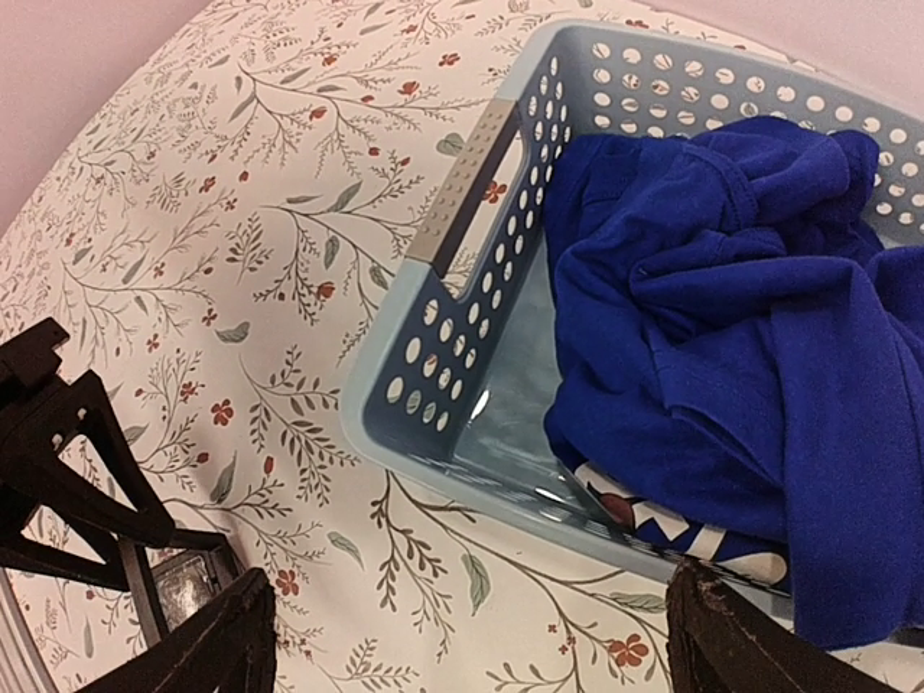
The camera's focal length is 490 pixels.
Counting only the direction the gripper points, the light-blue basket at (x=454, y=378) is ahead of the jaw tips by 4 inches.
